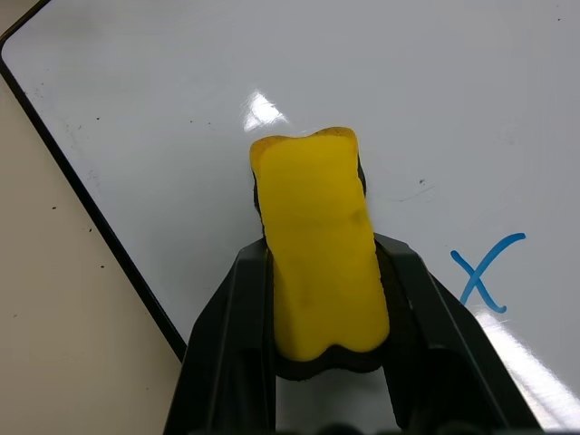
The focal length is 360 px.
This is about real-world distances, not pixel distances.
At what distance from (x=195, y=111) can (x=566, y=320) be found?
0.517 ft

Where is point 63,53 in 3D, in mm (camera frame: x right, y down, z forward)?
(-113, -84, 181)

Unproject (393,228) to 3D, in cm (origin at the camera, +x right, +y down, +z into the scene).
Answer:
(3.9, 0.4, 12.8)

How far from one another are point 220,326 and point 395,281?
37mm

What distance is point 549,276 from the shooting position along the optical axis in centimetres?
11.5

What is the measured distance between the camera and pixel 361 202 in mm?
94

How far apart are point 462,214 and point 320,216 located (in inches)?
2.57

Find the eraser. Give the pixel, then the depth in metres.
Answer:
(318, 227), 0.087 metres

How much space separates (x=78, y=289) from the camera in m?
0.137

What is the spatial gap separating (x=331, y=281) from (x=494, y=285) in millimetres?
70

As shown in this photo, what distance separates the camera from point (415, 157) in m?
0.134

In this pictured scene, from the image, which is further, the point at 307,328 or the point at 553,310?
the point at 553,310

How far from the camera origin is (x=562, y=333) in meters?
0.110

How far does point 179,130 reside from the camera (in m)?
0.156

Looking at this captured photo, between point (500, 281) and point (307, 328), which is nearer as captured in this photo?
point (307, 328)

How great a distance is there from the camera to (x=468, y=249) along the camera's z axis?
122 mm

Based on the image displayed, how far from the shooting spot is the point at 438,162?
0.433ft

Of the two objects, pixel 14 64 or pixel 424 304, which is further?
pixel 14 64
